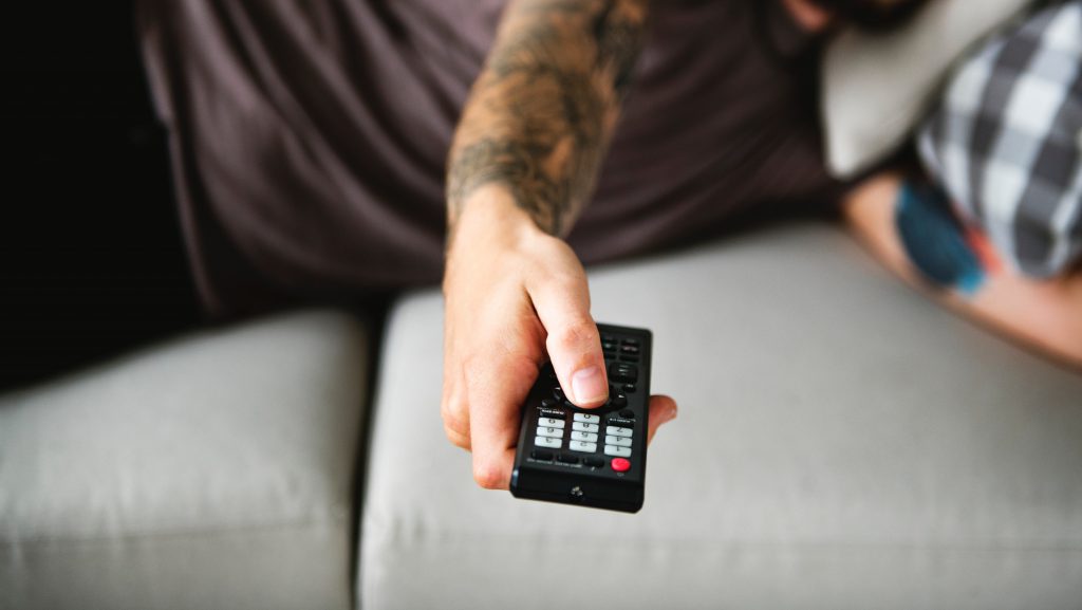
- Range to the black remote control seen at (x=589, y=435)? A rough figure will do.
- 39 centimeters
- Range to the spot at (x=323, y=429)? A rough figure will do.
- 57 centimeters
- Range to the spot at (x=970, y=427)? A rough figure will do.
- 56 centimeters
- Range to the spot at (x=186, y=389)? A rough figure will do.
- 58 centimeters
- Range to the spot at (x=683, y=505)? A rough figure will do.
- 52 centimeters
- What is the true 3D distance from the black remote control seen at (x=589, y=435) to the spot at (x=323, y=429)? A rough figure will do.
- 23 centimeters
